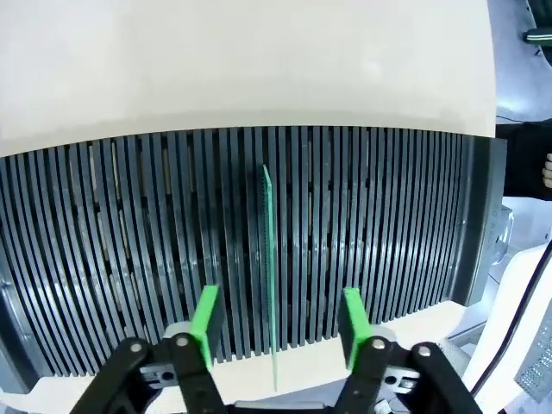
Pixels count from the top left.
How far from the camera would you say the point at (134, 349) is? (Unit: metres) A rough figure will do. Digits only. 0.09
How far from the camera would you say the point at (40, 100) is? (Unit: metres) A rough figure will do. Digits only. 0.16
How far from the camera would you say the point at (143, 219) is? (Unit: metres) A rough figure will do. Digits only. 0.19
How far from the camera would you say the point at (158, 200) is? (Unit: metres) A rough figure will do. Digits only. 0.19
